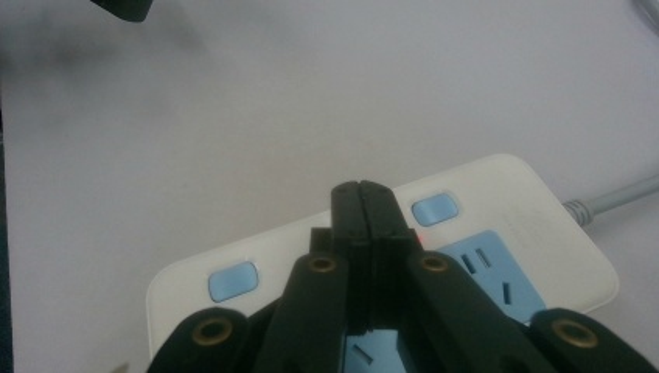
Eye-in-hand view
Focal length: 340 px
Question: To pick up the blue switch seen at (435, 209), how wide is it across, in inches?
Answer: about 0.4 inches

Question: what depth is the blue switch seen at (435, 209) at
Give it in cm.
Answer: about 13.8 centimeters

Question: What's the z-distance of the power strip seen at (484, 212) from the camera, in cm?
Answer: about 13.7 centimeters

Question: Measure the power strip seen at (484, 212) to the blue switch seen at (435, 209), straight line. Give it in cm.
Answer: about 1.9 centimeters

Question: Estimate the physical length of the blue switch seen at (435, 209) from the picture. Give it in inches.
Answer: about 0.7 inches

